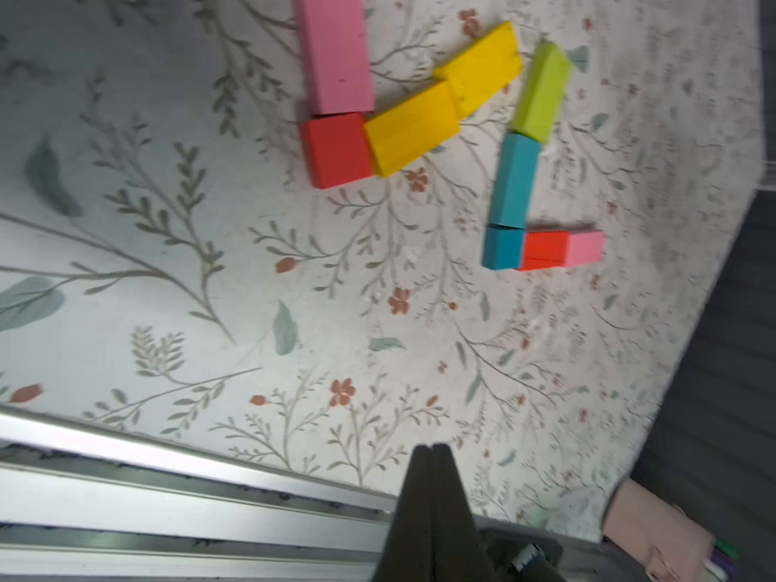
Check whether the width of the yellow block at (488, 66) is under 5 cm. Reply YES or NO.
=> YES
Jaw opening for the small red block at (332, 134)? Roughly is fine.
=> ~3 cm
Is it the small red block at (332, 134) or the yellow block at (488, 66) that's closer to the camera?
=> The small red block
